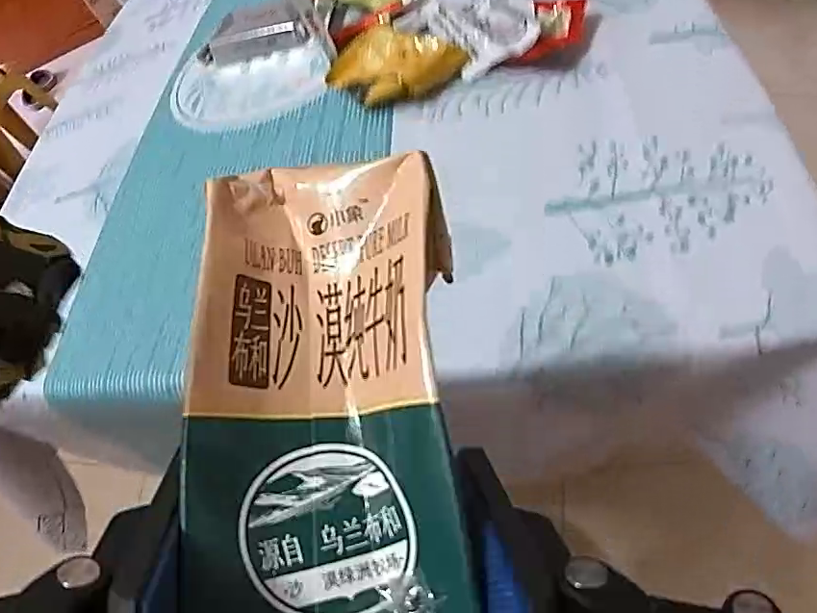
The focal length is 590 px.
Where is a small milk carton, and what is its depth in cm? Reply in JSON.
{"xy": [329, 443], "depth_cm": 9.7}
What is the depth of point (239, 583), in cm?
8.8
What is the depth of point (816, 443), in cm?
24.2
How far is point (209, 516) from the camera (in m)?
0.093
